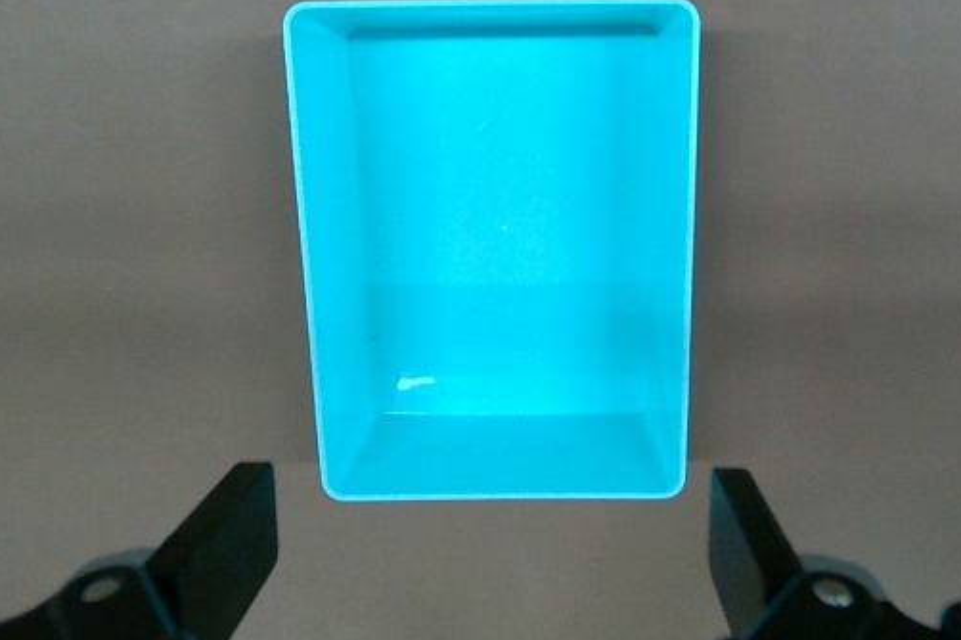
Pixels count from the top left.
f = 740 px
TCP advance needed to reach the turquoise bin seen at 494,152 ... 14.8 inches
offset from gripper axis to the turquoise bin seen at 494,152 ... 0.9 inches to the left, 2.4 inches up
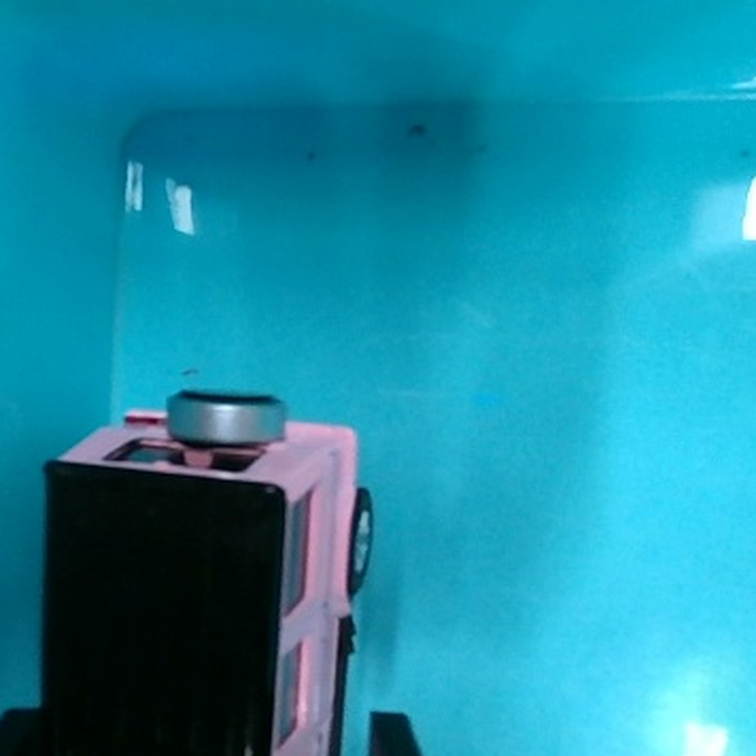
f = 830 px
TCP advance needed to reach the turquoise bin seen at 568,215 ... 0.5 inches
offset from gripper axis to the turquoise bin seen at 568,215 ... 2.9 inches to the right, 4.2 inches up
